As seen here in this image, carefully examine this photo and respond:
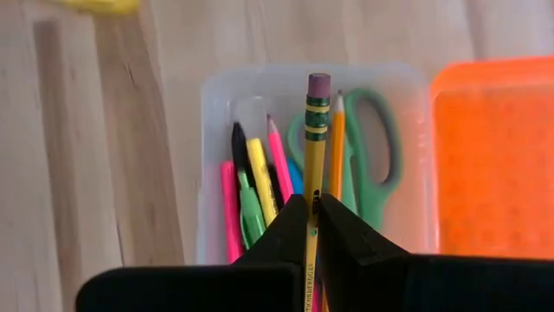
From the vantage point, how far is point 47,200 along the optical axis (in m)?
0.193

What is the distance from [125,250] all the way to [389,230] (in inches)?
6.98

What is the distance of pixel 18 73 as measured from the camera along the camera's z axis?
0.647 ft

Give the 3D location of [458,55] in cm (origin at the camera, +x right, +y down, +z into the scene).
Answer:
(12.5, -7.1, 19.8)

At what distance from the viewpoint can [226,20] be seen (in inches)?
7.84

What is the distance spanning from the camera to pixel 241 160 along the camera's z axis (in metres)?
0.180

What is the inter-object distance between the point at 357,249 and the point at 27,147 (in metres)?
0.238

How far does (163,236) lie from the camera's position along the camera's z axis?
0.191 metres

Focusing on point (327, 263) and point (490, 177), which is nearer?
point (327, 263)

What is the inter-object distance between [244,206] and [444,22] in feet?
0.624

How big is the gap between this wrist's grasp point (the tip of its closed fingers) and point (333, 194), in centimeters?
6.4

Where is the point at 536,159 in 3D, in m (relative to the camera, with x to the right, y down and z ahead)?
(0.168, 0.003, 0.183)

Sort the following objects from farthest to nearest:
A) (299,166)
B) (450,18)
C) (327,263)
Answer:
1. (450,18)
2. (299,166)
3. (327,263)

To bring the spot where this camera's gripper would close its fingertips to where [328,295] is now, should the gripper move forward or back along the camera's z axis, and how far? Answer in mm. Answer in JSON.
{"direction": "back", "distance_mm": 29}

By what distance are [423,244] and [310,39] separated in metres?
0.154

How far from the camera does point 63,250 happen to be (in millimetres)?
191

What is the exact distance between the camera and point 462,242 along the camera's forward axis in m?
0.185

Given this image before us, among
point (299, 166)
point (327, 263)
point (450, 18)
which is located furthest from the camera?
point (450, 18)

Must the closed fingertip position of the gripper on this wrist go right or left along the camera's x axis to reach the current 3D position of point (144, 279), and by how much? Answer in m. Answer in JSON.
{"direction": "left", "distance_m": 0.028}

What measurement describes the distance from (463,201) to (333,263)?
155 mm

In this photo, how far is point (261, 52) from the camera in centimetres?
19.8

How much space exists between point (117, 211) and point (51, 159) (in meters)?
0.059

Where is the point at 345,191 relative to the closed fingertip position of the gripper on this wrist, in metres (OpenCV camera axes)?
(0.028, 0.003, 0.064)

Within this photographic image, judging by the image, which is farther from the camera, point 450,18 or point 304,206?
point 450,18

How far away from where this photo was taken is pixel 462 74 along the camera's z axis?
19.2 cm

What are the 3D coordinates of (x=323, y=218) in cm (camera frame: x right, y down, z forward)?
(1.2, 1.9, 8.4)

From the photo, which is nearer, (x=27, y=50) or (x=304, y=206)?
(x=304, y=206)
